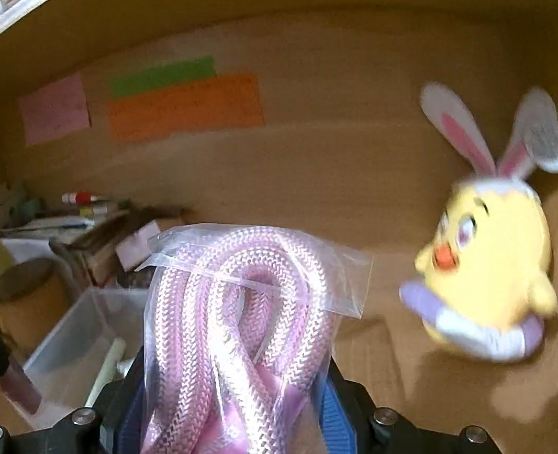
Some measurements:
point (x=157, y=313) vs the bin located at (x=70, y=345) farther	The bin located at (x=70, y=345)
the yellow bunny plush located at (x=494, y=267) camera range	0.229 m
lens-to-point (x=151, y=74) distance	0.349 m
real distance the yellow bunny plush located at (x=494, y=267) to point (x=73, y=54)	0.503 m
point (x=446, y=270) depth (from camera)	0.272 m
